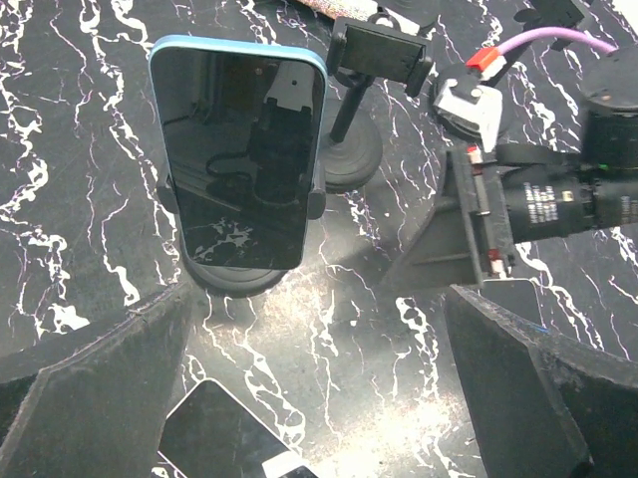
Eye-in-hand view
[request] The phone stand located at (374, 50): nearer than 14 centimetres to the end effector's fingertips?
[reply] no
